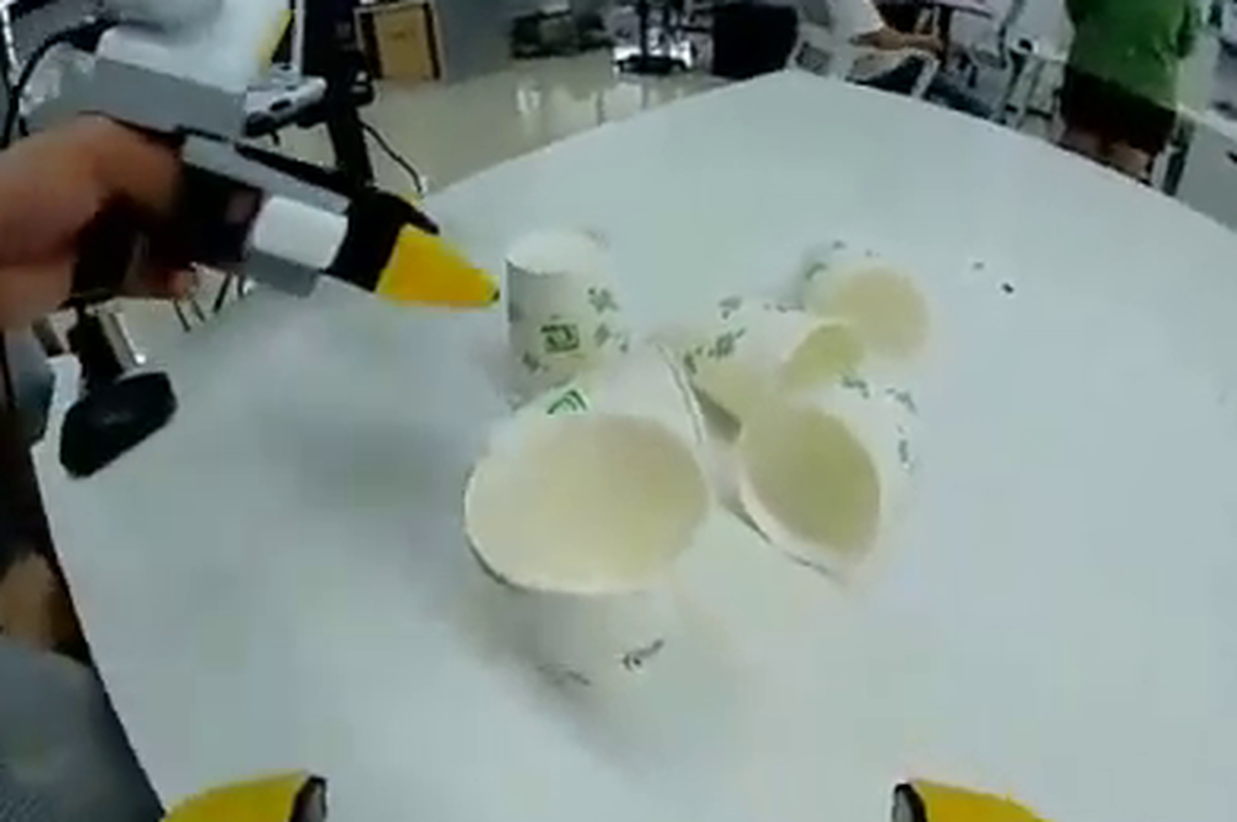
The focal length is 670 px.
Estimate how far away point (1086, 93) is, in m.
1.456
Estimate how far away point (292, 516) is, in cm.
32.0
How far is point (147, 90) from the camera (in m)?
0.161
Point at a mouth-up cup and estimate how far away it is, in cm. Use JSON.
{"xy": [583, 510], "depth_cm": 20.7}
